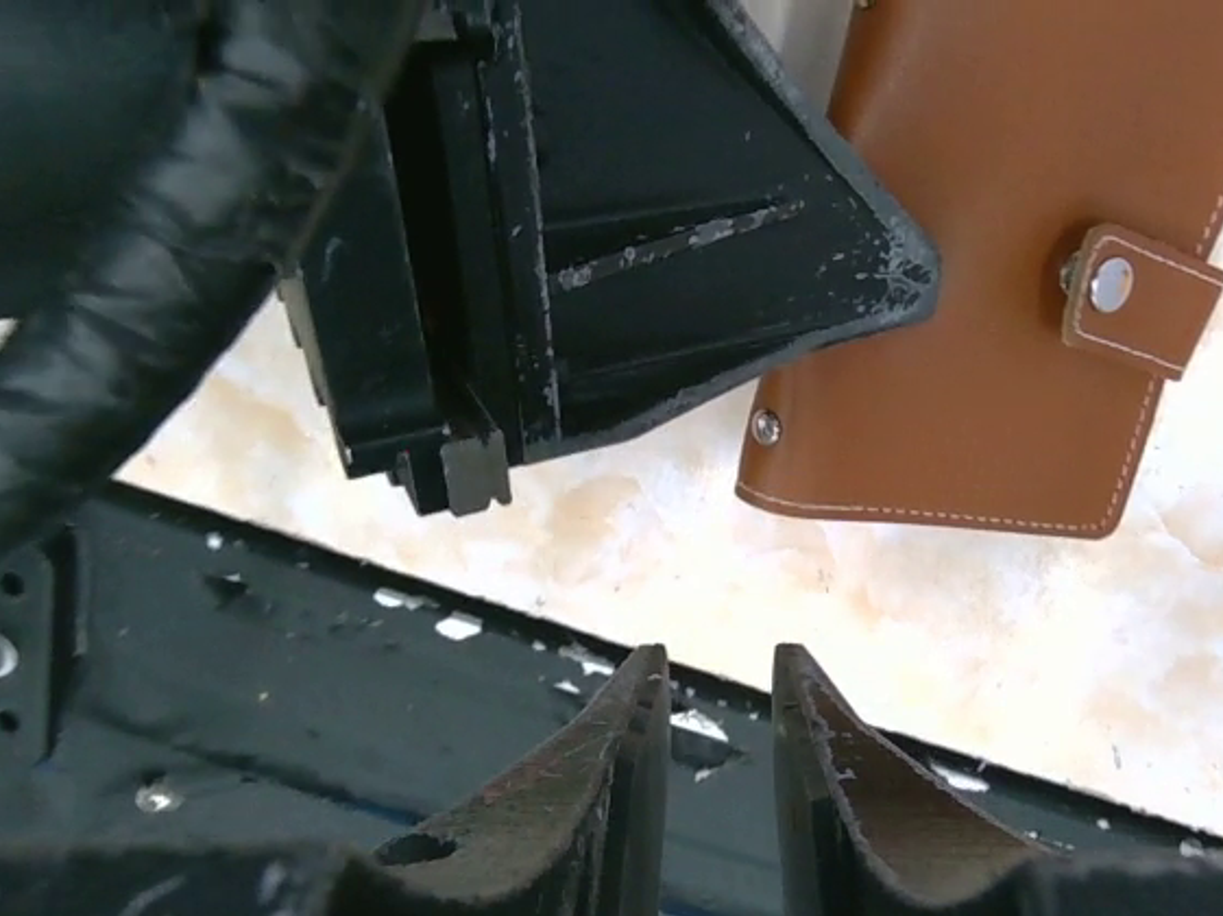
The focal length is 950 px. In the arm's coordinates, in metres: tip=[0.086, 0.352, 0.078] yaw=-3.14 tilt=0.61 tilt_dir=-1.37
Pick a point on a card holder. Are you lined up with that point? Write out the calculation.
Card holder: at (1056, 121)
Where the gripper would land if lowered straight down: (768, 538)
Gap right in the image ≈ 0.050 m
Gap up in the image ≈ 0.083 m
Image right, in the arm's axes = (cos(yaw), sin(yaw)) = (cos(-3.14), sin(-3.14)) = (-1.000, -0.002)
Image up, in the arm's axes = (-sin(yaw), cos(yaw)) = (0.002, -1.000)
Move = gap right * image right + gap up * image up = 0.050 * (-1.000, -0.002) + 0.083 * (0.002, -1.000) = (-0.050, -0.083) m
Goal = tip + move = (0.086, 0.352) + (-0.050, -0.083) = (0.036, 0.269) m
Distance to move = sqrt((-0.050)^2 + (-0.083)^2) = 0.097 m
Lined up (within 0.02 m)? 0.097 >= 0.02, so no
